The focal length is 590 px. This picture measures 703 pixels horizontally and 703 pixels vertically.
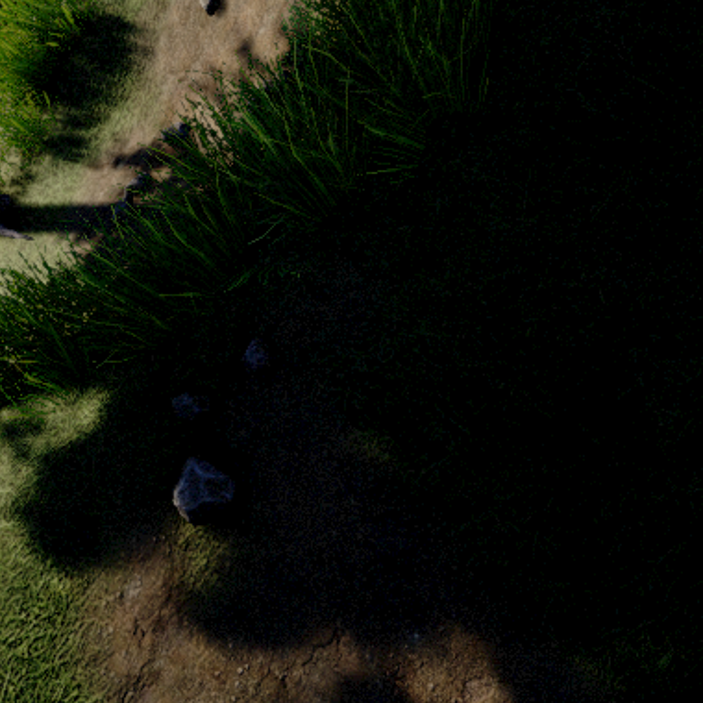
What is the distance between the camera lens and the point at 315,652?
8.39 ft

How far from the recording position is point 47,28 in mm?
7001

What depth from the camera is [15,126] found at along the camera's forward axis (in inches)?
256

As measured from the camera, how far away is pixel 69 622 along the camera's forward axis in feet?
9.99

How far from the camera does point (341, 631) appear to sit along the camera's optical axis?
255 cm

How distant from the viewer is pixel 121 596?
2998 millimetres

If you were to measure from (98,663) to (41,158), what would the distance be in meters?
5.33

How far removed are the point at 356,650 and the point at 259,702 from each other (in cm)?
52

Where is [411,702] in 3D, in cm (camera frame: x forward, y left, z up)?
(231, -26, -150)

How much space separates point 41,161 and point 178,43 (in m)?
1.89

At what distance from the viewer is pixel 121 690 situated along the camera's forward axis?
2.81 m

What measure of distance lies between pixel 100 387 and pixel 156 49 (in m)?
3.88

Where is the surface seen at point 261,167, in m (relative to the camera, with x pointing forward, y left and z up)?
(3.63, 0.48, 0.99)

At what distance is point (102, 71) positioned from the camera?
6508 millimetres

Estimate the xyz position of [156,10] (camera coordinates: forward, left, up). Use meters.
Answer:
(6.25, 1.74, 3.05)

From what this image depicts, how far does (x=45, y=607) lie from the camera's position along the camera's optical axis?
3.13m

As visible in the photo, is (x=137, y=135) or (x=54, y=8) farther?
(x=54, y=8)

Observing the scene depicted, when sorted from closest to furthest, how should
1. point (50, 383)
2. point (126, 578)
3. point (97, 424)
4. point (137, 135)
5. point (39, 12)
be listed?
1. point (126, 578)
2. point (97, 424)
3. point (50, 383)
4. point (137, 135)
5. point (39, 12)

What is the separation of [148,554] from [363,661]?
1.26 meters

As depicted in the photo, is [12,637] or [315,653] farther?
[12,637]

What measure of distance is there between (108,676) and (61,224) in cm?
436

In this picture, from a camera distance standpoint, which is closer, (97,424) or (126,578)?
(126,578)

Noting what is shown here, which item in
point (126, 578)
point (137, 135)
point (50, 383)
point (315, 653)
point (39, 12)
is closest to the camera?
point (315, 653)
